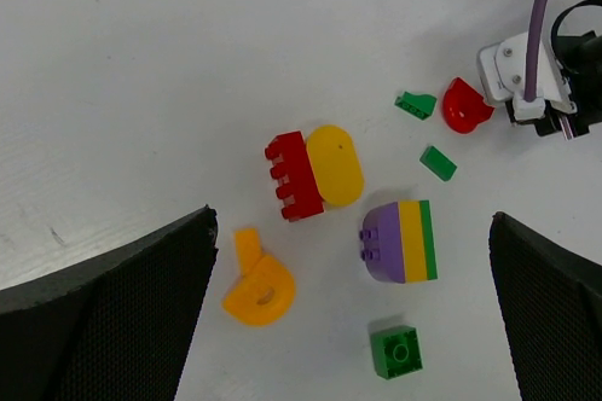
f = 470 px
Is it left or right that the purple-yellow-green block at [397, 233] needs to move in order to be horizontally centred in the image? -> Left.
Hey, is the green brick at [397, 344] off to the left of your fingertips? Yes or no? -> No.
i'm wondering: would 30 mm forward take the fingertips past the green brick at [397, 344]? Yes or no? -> No.
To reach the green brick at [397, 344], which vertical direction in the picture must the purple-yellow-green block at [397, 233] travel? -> Down.
